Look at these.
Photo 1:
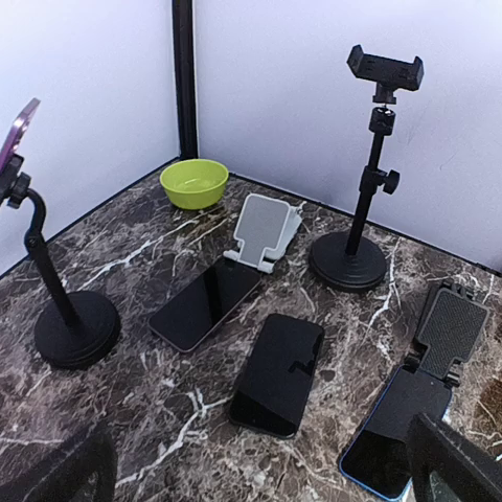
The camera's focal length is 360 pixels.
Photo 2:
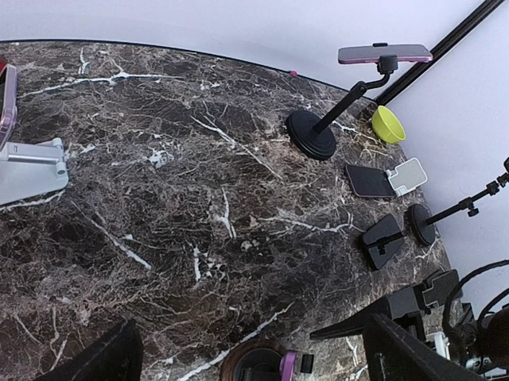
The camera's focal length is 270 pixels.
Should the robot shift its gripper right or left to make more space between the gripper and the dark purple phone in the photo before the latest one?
right
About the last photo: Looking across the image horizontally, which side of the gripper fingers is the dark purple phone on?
right
